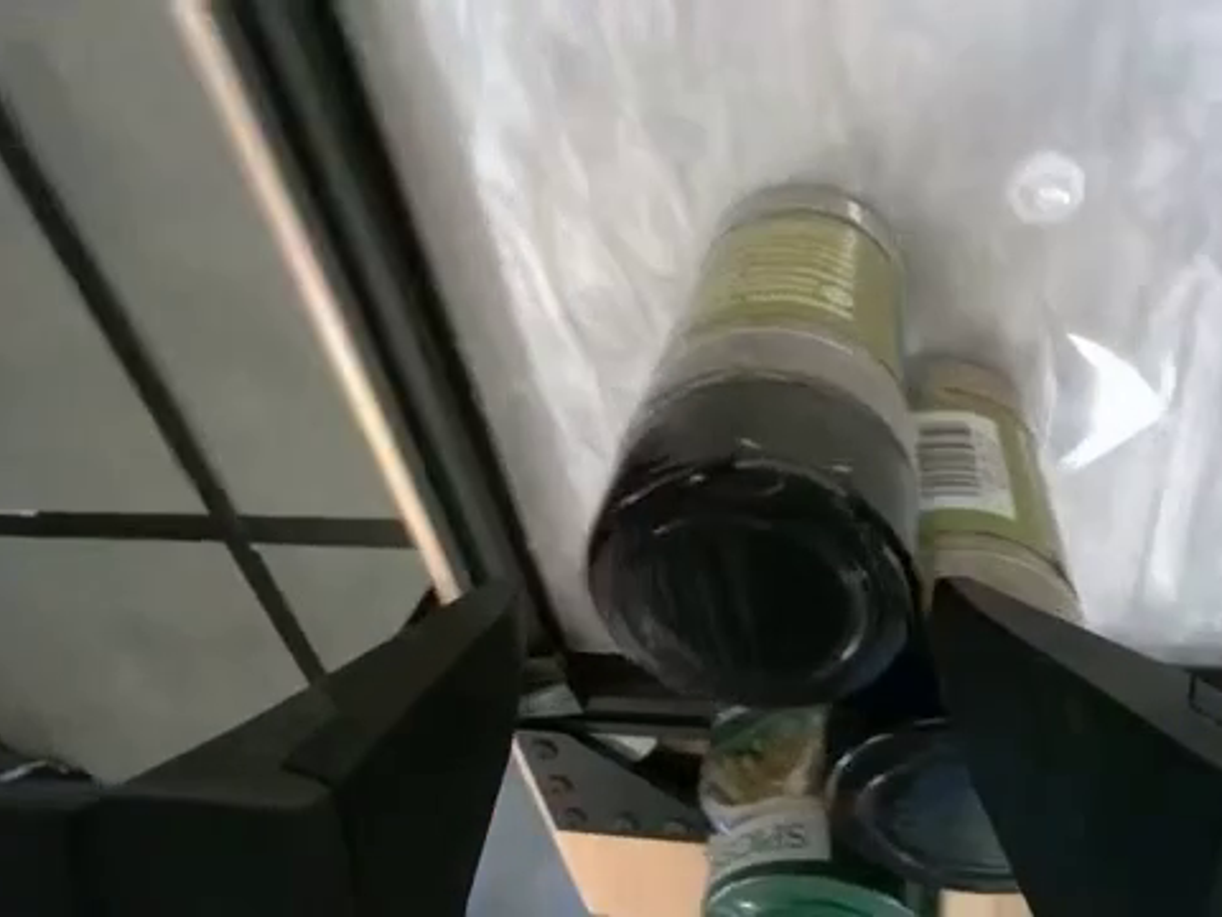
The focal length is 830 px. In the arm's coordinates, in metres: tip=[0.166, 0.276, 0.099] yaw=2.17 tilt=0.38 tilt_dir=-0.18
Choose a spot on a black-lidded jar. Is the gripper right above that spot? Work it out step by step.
Black-lidded jar: at (757, 551)
Spot straight below the gripper: (732, 612)
Offset right in the image ≈ 0.003 m
Offset up in the image ≈ 0.013 m
Image right, in the arm's axes = (cos(yaw), sin(yaw)) = (cos(2.17), sin(2.17)) = (-0.564, 0.826)
Image up, in the arm's axes = (-sin(yaw), cos(yaw)) = (-0.826, -0.564)
Move = offset right × image right + offset up × image up = 0.003 × (-0.564, 0.826) + 0.013 × (-0.826, -0.564) = (-0.012, -0.005) m
Target = tip + move = (0.166, 0.276) + (-0.012, -0.005) = (0.154, 0.271) m
Distance to move = √((-0.012)² + (-0.005)²) = 0.013 m
Lined up (within 0.02 m)? 0.013 < 0.02, so yes
